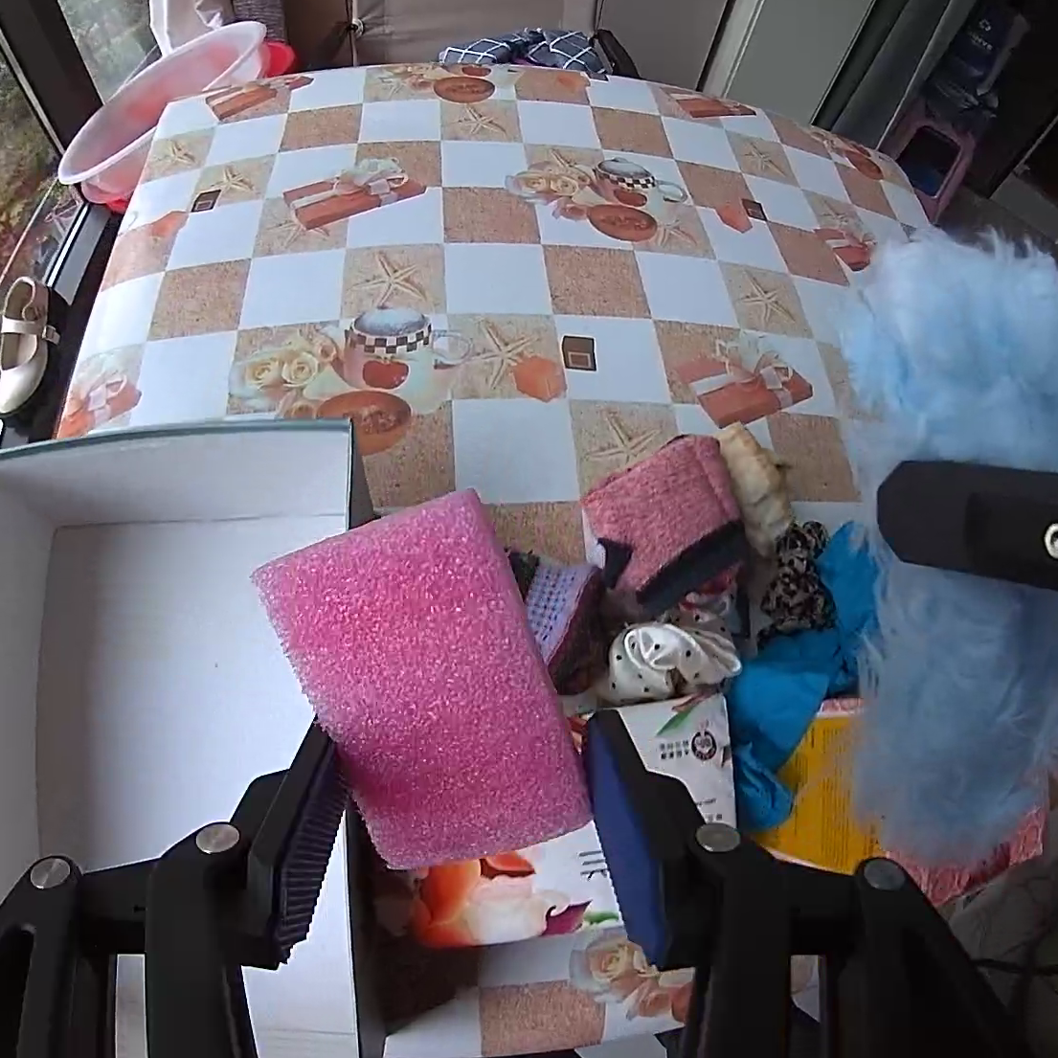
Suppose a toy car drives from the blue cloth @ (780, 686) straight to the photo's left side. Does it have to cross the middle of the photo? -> Yes
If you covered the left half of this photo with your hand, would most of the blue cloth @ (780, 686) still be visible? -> Yes
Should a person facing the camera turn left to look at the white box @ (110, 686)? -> No
